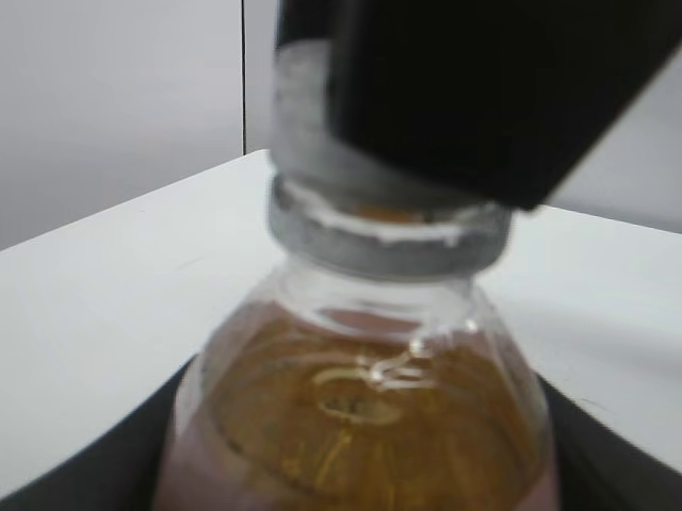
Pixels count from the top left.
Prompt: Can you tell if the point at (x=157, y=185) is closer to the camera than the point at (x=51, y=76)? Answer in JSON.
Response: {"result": false}

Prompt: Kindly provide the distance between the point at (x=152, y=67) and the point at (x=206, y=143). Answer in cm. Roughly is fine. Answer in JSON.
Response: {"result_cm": 13}

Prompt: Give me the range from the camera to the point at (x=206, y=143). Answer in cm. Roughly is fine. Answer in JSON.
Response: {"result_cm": 73}

